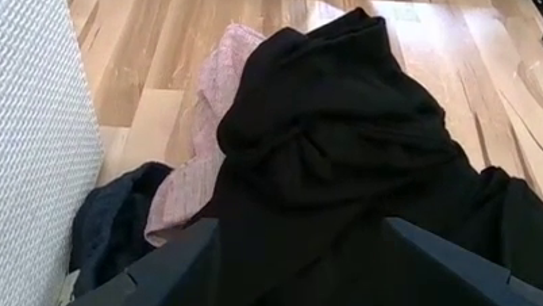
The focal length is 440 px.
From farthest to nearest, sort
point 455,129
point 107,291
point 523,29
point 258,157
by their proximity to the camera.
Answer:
point 523,29, point 455,129, point 258,157, point 107,291

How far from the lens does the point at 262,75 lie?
0.243 metres

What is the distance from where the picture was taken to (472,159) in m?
0.395

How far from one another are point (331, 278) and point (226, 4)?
411mm

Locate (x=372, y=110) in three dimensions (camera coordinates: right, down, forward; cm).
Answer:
(5.1, -2.2, 22.9)

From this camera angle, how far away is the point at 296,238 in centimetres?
21.3

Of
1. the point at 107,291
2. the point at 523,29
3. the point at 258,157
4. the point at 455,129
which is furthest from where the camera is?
the point at 523,29

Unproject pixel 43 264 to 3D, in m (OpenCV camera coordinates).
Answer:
(-0.137, 0.067, 0.252)

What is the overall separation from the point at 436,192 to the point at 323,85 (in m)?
0.082

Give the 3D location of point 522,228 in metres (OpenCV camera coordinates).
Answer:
(0.129, 0.039, 0.231)

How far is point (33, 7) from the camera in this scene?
0.215 metres

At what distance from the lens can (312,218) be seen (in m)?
0.217

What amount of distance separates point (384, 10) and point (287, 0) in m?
0.120

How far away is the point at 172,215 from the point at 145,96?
0.628 feet

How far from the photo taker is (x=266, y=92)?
0.773 ft

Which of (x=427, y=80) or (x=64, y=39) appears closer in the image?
(x=64, y=39)

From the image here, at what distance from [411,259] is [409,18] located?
0.509 m

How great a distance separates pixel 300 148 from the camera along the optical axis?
8.77 inches

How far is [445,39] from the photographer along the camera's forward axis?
0.513 meters

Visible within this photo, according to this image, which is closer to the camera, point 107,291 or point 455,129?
point 107,291

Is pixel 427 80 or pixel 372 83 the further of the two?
pixel 427 80

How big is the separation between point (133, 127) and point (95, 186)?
0.076 metres

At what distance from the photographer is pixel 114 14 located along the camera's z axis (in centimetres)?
51.2
